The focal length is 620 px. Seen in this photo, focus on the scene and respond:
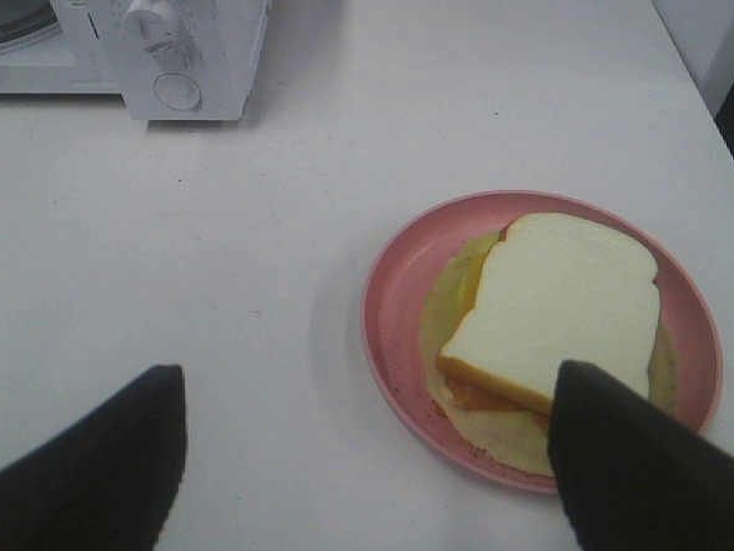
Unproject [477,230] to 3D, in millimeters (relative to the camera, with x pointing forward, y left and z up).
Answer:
(444, -79, 32)

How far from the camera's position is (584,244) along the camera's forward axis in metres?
0.382

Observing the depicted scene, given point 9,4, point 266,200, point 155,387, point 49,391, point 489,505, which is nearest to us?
point 155,387

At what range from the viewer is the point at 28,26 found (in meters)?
0.532

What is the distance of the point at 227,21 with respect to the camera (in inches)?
18.22

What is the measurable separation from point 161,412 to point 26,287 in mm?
390

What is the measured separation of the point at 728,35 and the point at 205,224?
452mm

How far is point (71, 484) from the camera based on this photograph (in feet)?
0.257

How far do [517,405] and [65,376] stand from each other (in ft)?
0.907

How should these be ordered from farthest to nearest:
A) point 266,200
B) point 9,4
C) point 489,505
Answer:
point 9,4, point 266,200, point 489,505

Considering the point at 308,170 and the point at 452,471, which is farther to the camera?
the point at 308,170

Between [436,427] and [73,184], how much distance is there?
34.5cm

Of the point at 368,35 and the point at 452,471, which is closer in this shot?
the point at 452,471

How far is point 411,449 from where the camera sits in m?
0.365

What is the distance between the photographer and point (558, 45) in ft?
1.980

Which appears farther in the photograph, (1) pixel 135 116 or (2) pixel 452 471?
(1) pixel 135 116

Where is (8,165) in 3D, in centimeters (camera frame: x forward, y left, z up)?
(51.3, 29.5, 9.0)

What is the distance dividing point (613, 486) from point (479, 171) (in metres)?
0.422

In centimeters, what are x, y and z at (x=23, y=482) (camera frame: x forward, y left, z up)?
(7.8, 4.2, -2.5)

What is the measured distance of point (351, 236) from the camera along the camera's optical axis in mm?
461

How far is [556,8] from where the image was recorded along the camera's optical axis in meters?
0.644

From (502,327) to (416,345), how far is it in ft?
0.209

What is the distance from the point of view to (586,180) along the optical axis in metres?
0.492
